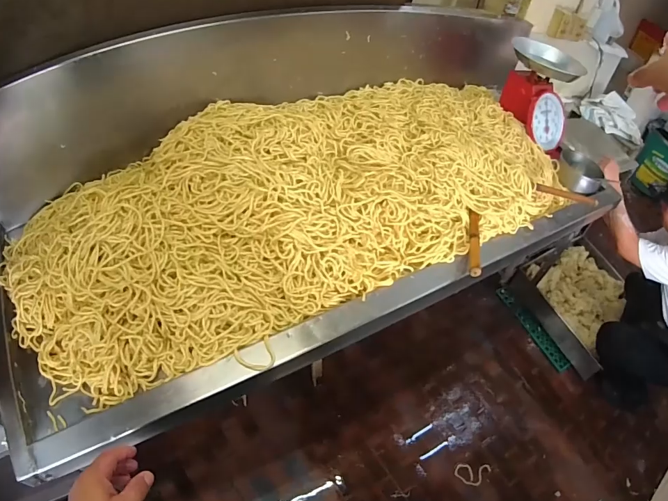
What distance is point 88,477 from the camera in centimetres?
34.8

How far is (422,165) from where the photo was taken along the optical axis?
3.169 ft

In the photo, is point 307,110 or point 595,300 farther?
point 595,300

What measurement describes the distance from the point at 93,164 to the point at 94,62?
0.805 feet

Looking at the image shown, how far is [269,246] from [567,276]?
5.290 feet

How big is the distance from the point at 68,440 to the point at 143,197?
44.5cm

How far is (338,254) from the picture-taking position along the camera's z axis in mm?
780

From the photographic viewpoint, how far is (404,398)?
147.5cm

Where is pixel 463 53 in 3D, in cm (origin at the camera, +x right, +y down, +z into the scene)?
(40.7, -65.6, 125.0)

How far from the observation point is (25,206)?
0.825m

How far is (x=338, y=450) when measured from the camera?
1342 millimetres

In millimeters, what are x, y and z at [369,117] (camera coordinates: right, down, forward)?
(83, -333, 1027)

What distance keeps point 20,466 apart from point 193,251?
48.1 centimetres

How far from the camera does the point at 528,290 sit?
1.839m

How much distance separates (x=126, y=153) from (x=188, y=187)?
0.945ft

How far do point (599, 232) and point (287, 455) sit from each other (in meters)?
2.158

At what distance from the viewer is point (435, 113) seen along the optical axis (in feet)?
3.598

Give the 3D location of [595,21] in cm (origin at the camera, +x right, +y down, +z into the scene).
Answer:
(114.1, -109.0, 147.4)

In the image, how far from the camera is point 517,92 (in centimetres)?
122.1
